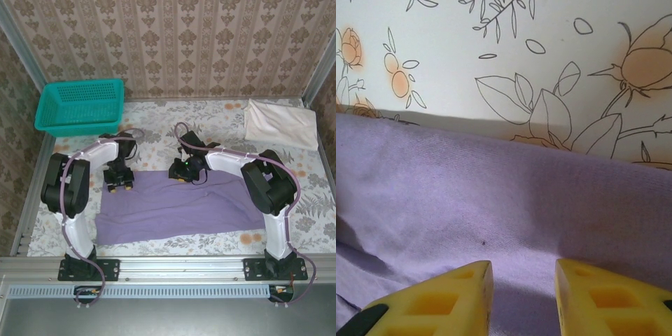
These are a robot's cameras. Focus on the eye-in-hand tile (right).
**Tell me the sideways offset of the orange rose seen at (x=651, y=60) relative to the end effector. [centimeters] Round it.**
3 centimeters to the right

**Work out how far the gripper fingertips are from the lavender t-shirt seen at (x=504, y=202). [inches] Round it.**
Approx. 1 inch

